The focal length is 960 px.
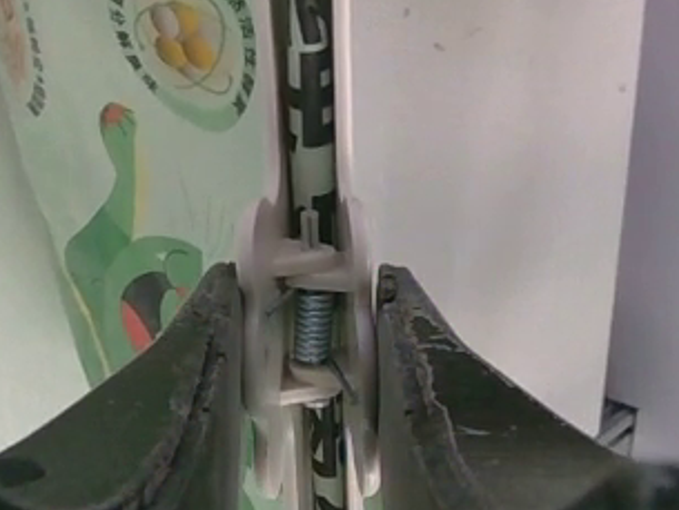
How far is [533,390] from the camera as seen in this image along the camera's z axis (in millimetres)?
682

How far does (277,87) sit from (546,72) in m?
0.50

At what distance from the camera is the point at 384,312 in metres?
0.12

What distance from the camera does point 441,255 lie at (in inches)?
21.59

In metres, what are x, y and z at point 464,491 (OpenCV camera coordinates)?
(0.004, 0.008, 0.034)

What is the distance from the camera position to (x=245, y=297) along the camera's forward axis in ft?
0.43

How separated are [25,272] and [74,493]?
1.040ft

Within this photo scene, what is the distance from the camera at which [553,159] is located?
634mm

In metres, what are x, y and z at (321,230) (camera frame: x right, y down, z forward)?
(-0.003, -0.004, 0.135)

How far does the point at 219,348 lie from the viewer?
110 mm

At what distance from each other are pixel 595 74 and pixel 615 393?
31.1 cm

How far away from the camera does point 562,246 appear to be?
0.68 m

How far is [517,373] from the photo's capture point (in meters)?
0.66

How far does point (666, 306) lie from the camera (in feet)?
2.63

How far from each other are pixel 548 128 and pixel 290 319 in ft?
1.75

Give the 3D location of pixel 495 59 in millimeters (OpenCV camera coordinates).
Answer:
(90, -114, 550)
